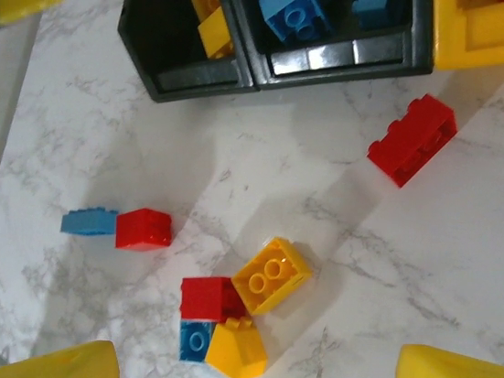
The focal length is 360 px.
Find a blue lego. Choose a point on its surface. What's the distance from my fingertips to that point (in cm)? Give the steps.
Where the fingertips would meet: at (257, 361), depth: about 9.3 cm
Blue lego: at (195, 333), depth: about 27.4 cm
Forward = object depth - fingertip depth = 27.4 - 9.3 = 18.1 cm
Right of the fingertips: about -4.6 cm
Down from the fingertips: about 4.9 cm
Distance = sqrt(forward^2 + right^2 + down^2) = sqrt(18.1^2 + (-4.6)^2 + 4.9^2) = 19.3 cm
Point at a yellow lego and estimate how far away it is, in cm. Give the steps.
Location: (235, 352)
Edge pixels: (211, 339), (267, 358)
Span in the image = sqrt((267 - 211)^2 + (358 - 339)^2) = 59 px
Real span: about 4.2 cm
Distance = focal length * real span / span in the image = 360 * 4.2 / 59 = 25.6 cm
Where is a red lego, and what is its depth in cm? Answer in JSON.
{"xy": [414, 137], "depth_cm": 20.1}
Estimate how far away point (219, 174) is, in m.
0.317
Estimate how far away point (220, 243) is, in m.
0.303
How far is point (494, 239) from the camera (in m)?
0.199
